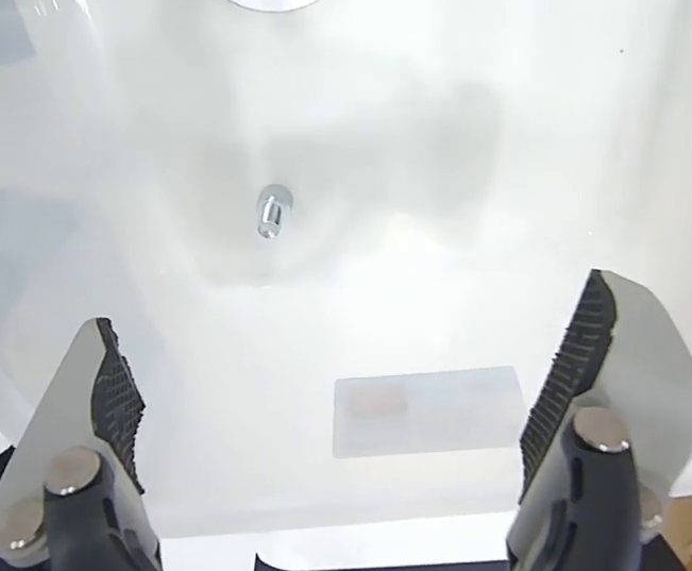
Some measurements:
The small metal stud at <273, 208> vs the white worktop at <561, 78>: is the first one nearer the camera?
Nope.
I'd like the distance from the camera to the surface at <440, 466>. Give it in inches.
5.8
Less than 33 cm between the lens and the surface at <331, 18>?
Yep.
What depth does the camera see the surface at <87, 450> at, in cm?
8.6
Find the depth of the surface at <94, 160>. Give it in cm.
18.0
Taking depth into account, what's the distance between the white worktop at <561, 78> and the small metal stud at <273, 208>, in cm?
10.6
